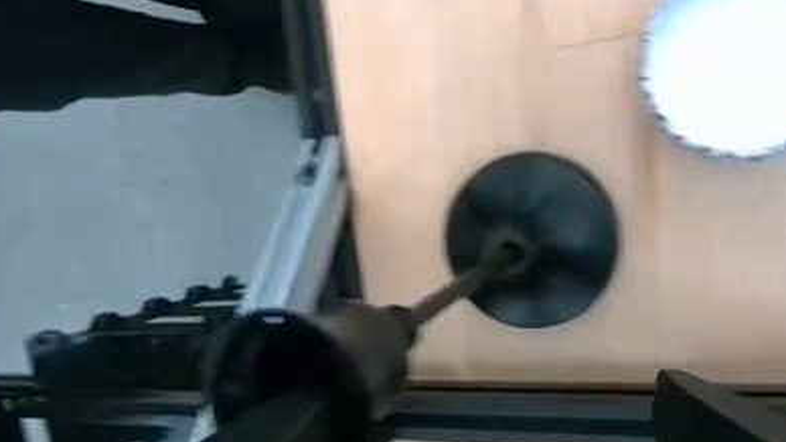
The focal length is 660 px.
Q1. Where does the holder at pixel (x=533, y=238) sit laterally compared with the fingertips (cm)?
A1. 2.7cm to the right

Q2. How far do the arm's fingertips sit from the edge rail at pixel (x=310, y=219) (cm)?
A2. 17.6cm

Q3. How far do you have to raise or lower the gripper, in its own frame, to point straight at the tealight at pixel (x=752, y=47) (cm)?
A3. 5.3cm up

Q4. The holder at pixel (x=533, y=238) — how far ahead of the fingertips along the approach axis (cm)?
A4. 13.3cm

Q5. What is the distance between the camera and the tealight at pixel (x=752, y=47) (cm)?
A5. 18.5cm

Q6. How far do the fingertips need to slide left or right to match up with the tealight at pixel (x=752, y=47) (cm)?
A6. 8.1cm to the right

